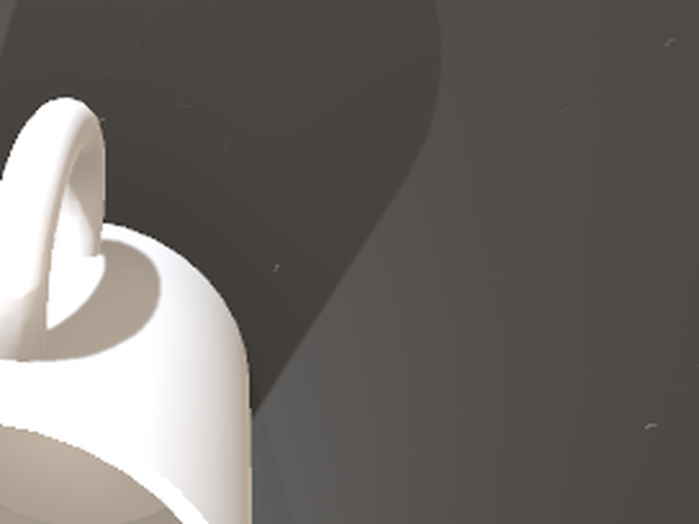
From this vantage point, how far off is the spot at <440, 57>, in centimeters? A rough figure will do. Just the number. 23
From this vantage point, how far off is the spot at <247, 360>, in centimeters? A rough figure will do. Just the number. 24
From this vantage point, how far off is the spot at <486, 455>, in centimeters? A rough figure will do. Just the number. 26
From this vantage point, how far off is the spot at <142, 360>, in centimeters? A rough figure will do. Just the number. 16
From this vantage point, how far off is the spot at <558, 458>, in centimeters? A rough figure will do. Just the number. 26
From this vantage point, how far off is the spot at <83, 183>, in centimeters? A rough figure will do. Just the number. 19
